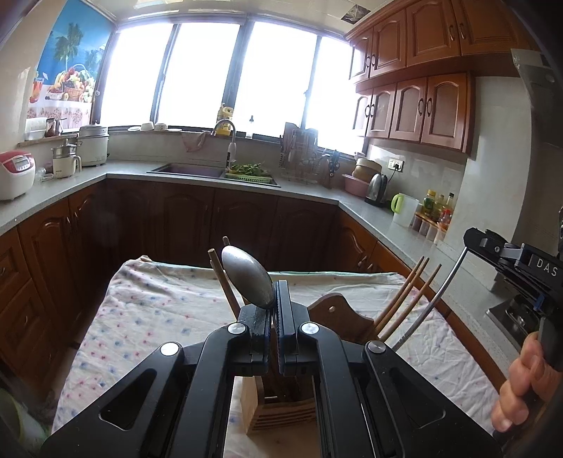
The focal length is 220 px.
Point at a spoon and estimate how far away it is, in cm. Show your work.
Location: (247, 274)
Edges: (235, 287), (261, 266)
Apparent size = sqrt((261 - 235)**2 + (287 - 266)**2) = 33 px
Actual size ~ 1.5 cm
Depth = focal length * actual size / apparent size = 220 * 1.5 / 33 = 10.0 cm
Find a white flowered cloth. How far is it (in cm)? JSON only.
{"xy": [153, 304], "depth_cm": 34.2}
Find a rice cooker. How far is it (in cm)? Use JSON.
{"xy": [92, 156], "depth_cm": 107.8}
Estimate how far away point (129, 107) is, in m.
1.43
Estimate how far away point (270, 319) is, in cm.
9.2
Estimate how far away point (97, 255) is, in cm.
100.9
